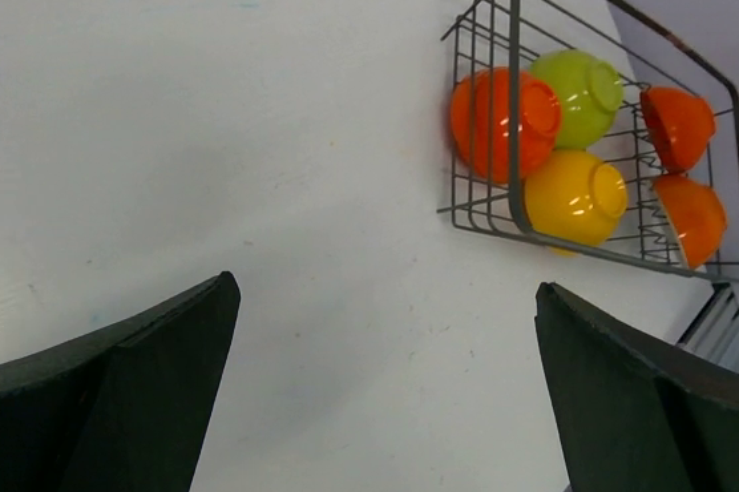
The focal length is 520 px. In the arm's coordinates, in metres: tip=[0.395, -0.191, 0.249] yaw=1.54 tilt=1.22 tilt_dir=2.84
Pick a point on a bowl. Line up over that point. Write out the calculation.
Bowl: at (584, 80)
Going straight down, the gripper lands at: (183, 328)
Gap right in the image ≈ 0.327 m
Gap up in the image ≈ 0.253 m
Image right, in the arm's axes = (cos(yaw), sin(yaw)) = (cos(1.54), sin(1.54)) = (0.031, 1.000)
Image up, in the arm's axes = (-sin(yaw), cos(yaw)) = (-1.000, 0.031)
Move = gap right × image right + gap up × image up = 0.327 × (0.031, 1.000) + 0.253 × (-1.000, 0.031) = (-0.243, 0.335) m
New position = tip + move = (0.395, -0.191) + (-0.243, 0.335) = (0.152, 0.144) m
Distance to move = √((-0.243)² + 0.335²) = 0.414 m
Lined up to begin with (within 0.02 m)? 0.414 ≥ 0.02, so no
